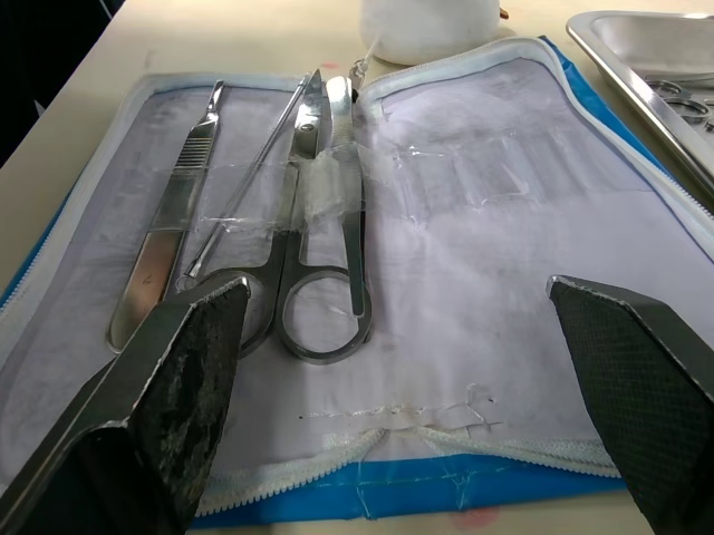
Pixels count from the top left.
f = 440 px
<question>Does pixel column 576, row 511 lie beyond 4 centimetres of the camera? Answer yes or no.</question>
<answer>yes</answer>
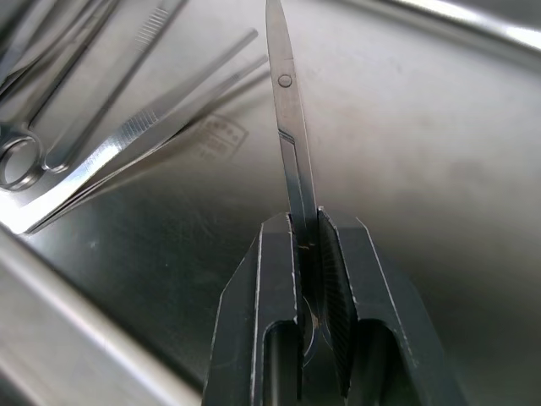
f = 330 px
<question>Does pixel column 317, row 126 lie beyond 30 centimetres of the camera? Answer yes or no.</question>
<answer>no</answer>
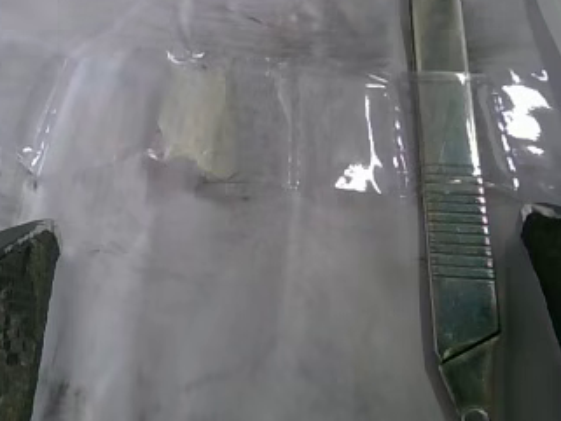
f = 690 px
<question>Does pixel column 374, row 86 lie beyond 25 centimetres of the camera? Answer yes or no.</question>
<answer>no</answer>
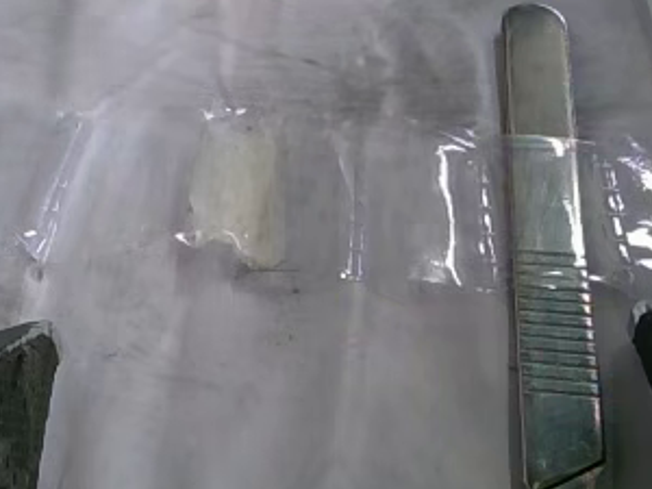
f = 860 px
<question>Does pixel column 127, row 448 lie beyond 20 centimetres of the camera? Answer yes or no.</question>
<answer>no</answer>
